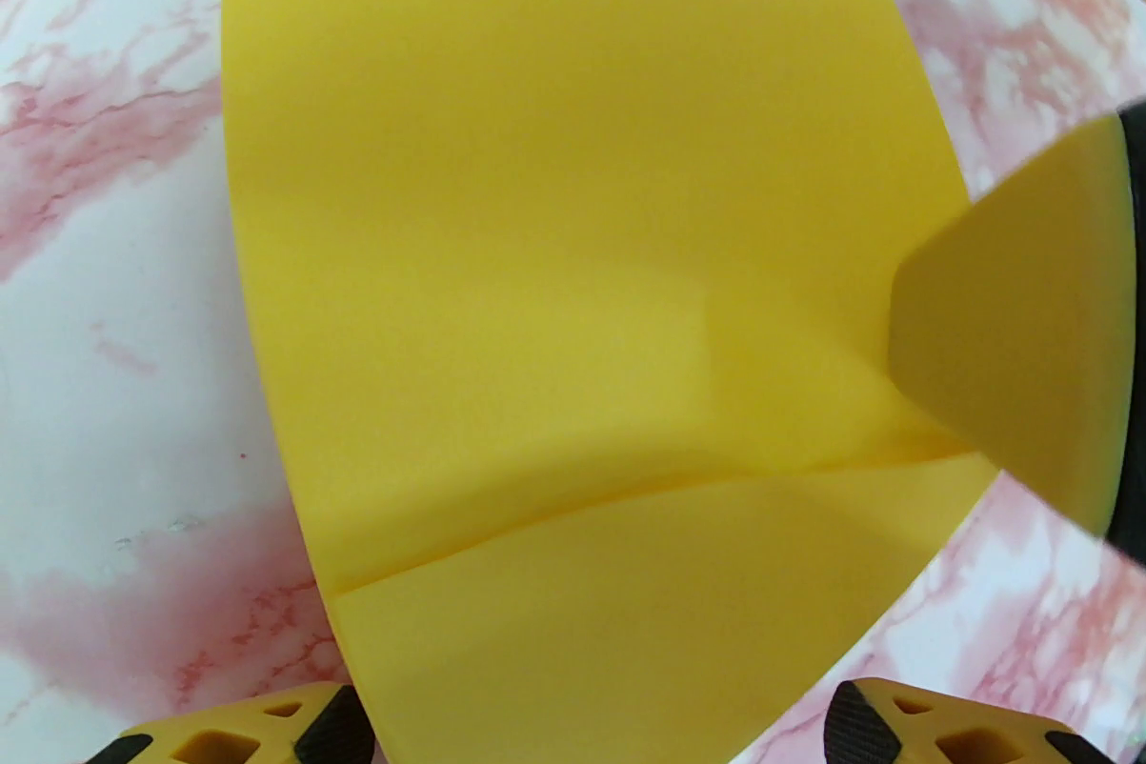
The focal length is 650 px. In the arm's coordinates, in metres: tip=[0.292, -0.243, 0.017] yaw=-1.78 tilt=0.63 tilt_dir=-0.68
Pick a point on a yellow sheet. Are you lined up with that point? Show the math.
Yellow sheet: at (531, 564)
Going straight down, the gripper lands at: (532, 674)
Error right in the picture: about -0.006 m
Error up in the picture: about 0.024 m
Picture right, in the arm's axes = (cos(yaw), sin(yaw)) = (cos(-1.78), sin(-1.78)) = (-0.208, -0.978)
Picture up, in the arm's axes = (-sin(yaw), cos(yaw)) = (0.978, -0.208)
Move = error right * picture right + error up * picture up = -0.006 * (-0.208, -0.978) + 0.024 * (0.978, -0.208) = (0.025, 0.001) m
Target = tip + move = (0.292, -0.243) + (0.025, 0.001) = (0.317, -0.242) m
Distance to move = sqrt(0.025^2 + 0.001^2) = 0.025 m
Lined up (within 0.02 m)? 0.025 >= 0.02, so no
